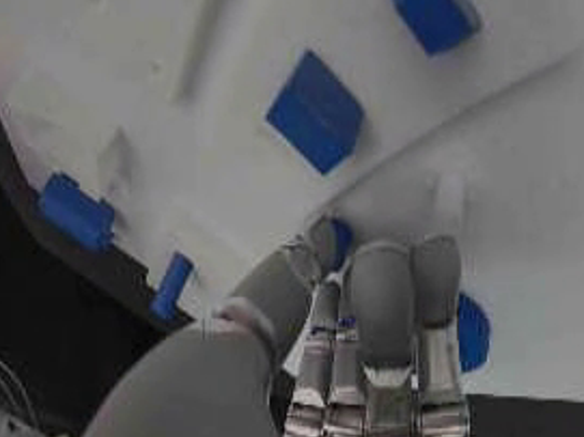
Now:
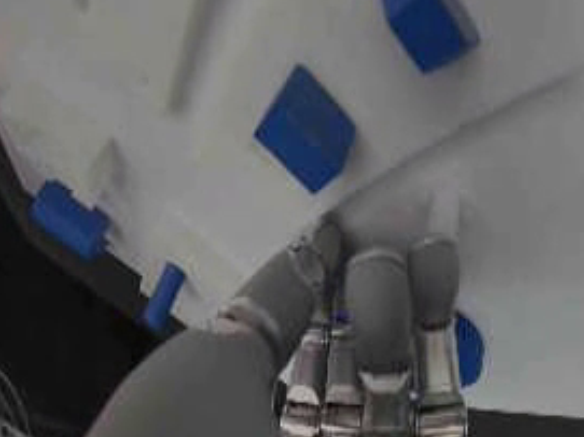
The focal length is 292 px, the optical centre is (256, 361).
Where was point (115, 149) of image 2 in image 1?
[123, 140]
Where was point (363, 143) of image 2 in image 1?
[371, 125]
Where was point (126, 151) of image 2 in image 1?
[133, 142]
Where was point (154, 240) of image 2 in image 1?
[161, 231]
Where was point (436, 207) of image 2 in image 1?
[441, 190]
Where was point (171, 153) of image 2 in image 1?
[179, 142]
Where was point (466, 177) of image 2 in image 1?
[471, 159]
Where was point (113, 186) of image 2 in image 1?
[120, 177]
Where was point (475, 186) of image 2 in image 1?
[479, 168]
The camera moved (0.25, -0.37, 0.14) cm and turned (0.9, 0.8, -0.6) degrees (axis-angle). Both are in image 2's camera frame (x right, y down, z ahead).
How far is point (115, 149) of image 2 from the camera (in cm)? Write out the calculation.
In image 1: (123, 140)
Lens distortion: too large to triangulate
Depth by eye ≈ 13.6 cm
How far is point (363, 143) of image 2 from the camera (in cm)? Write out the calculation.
In image 1: (371, 125)
Lens distortion: too large to triangulate
Depth by eye ≈ 7.0 cm
